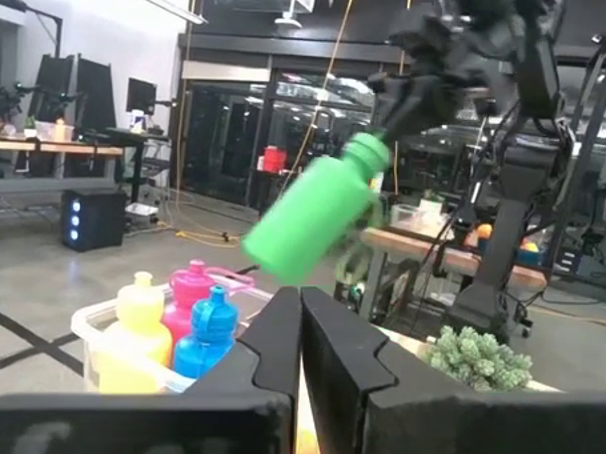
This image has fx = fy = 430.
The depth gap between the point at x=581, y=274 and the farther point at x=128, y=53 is 1.75m.
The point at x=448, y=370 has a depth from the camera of 0.63m.
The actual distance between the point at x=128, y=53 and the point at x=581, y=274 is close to 4.87m.
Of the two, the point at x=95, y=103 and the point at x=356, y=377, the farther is the point at x=95, y=103.
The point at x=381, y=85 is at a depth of 0.53m.
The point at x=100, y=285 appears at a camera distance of 2.85m.
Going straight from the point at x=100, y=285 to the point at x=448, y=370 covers 2.75m.
